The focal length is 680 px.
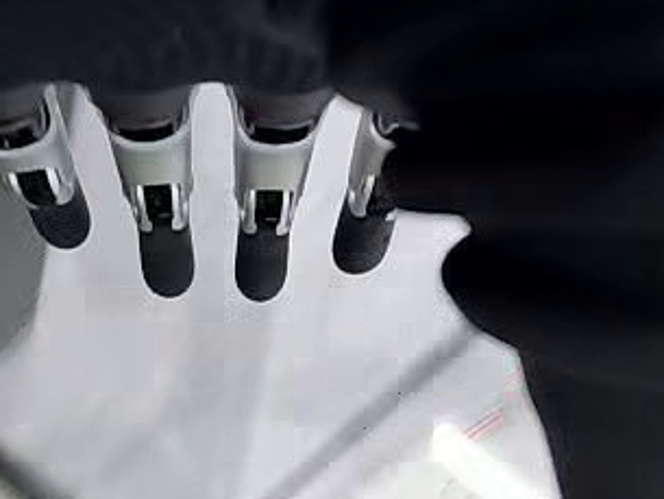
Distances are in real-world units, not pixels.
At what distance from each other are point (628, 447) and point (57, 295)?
0.44 meters

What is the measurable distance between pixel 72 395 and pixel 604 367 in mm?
486

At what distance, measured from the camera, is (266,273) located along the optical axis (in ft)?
0.57

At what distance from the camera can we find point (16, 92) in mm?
95

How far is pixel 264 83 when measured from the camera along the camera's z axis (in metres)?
0.09

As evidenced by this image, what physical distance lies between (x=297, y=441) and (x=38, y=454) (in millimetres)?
279

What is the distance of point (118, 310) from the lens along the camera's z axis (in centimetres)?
42.9

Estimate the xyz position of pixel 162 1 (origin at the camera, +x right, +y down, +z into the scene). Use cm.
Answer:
(-1.7, -2.4, 7.4)

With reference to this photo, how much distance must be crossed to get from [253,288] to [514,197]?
0.401 feet

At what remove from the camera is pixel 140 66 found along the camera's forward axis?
0.08m

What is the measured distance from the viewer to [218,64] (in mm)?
84

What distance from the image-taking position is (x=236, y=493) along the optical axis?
0.45 m

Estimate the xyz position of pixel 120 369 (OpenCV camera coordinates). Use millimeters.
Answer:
(-145, 80, 450)

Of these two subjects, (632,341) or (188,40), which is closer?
(632,341)

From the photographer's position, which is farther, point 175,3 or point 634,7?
point 175,3

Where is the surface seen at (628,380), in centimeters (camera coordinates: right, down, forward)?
(2.6, 1.2, 6.3)

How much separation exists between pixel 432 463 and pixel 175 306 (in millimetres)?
175

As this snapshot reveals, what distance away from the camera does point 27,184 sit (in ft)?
0.44

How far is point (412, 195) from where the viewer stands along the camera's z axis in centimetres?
7.3

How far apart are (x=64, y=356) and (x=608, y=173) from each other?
0.47 m
